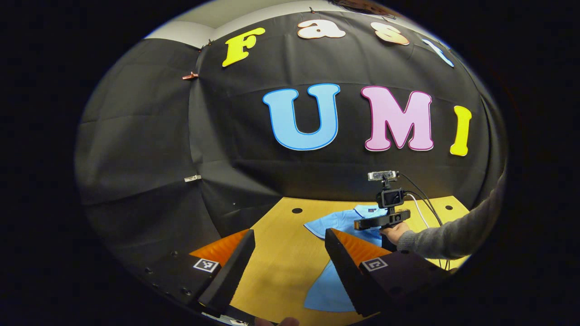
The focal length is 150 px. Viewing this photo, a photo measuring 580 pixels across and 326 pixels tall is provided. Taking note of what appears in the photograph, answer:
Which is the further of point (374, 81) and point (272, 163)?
point (272, 163)

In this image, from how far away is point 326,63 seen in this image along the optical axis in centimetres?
45.2

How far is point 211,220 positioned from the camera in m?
0.706

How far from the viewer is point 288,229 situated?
0.558 m

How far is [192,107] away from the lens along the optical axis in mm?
592

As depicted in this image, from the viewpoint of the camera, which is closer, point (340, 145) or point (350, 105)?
point (350, 105)

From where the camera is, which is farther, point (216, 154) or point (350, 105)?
point (216, 154)

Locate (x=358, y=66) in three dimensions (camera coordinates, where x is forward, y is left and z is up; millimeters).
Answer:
(417, -291, 473)

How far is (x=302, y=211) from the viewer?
2.285 feet

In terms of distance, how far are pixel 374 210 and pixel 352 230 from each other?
0.201 metres

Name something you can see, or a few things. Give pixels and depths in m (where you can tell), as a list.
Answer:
- shirt (335, 221): 0.578 m
- grey sleeve (453, 235)
- table (281, 253): 0.413 m

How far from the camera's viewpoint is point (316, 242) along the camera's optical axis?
1.510 ft

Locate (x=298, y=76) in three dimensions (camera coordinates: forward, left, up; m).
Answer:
(0.510, -0.041, 0.430)

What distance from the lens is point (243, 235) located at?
0.424 ft

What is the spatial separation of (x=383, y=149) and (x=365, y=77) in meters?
0.362

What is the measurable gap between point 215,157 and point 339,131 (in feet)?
2.117

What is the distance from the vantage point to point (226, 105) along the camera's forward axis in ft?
2.115

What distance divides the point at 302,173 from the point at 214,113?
23.78 inches
